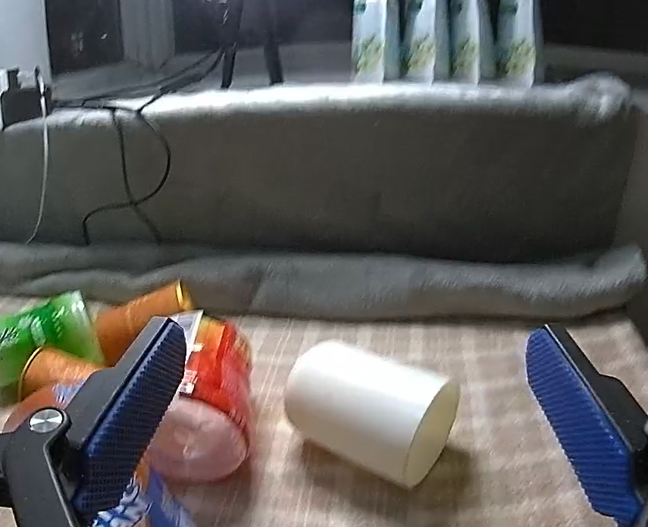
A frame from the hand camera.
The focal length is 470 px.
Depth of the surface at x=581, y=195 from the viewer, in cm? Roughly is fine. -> The estimated depth of the surface at x=581, y=195 from the camera is 39 cm.
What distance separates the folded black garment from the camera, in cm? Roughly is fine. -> The camera can't see the folded black garment from here.
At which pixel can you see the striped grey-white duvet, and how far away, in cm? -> This photo doesn't show any striped grey-white duvet.
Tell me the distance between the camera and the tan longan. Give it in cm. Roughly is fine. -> This image doesn't seem to have a tan longan in it.
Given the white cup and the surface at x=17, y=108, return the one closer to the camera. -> The white cup and the surface at x=17, y=108 differ in depth, and the closer of them is the white cup.
